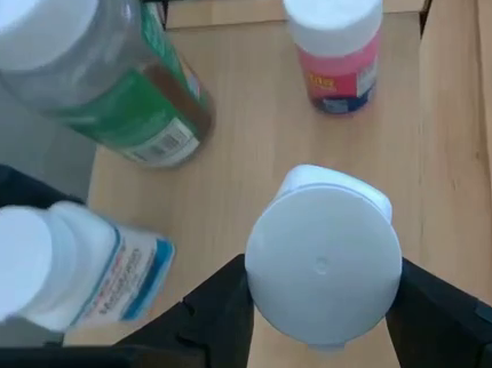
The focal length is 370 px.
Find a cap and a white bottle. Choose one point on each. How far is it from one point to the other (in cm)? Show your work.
Cap: at (333, 23), depth ≈ 13.6 cm
White bottle: at (64, 270), depth ≈ 13.5 cm
Difference in the image plane ≈ 13.5 cm
Depth difference = 13.6 - 13.5 = 0.1 cm
Total distance = √(difference in the image plane² + depth difference²) = √(13.5² + 0.1²) = 13.5 cm
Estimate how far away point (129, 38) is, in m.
0.14
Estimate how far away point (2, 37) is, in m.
0.12
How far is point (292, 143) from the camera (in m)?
0.21
